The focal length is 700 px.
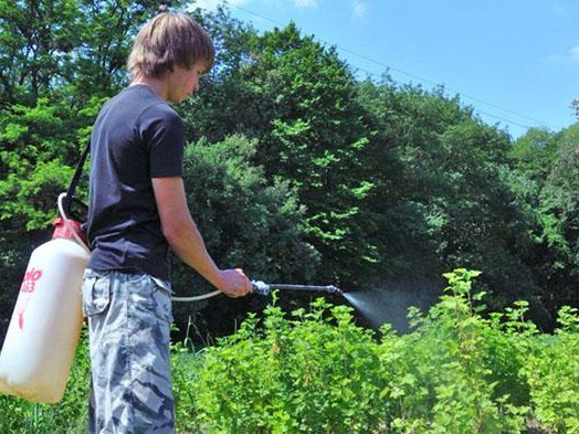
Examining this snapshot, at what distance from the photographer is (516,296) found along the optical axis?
28492 mm

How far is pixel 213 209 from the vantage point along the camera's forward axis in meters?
19.7

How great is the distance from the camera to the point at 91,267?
6.69 ft

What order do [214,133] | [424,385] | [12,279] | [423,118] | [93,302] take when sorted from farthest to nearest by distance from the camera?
[423,118] > [214,133] > [12,279] > [424,385] > [93,302]

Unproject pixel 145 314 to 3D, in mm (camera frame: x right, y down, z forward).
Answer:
(-402, 271, 1940)

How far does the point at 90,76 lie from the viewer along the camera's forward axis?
795 inches

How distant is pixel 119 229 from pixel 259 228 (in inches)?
701

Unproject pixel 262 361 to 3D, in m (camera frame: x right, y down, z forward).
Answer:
(-0.15, 0.81, 3.92)

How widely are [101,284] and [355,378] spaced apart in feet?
6.75

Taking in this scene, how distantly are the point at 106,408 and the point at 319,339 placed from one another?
210 cm

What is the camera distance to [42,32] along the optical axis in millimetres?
20200

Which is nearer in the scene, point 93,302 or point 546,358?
point 93,302

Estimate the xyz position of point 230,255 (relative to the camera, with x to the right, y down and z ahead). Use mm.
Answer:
(-1645, 1076, 19423)

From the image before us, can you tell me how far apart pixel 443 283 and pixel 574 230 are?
624cm

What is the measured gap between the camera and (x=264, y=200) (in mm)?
20614

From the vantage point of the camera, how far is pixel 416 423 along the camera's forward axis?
11.6 ft

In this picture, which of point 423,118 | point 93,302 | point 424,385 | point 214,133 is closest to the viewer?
point 93,302

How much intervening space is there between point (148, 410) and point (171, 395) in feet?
0.28

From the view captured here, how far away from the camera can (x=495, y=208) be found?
29119 mm

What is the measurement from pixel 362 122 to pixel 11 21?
12.6m

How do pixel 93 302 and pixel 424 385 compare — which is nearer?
pixel 93 302

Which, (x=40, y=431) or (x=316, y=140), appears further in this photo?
(x=316, y=140)

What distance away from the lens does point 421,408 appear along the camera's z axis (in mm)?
3707
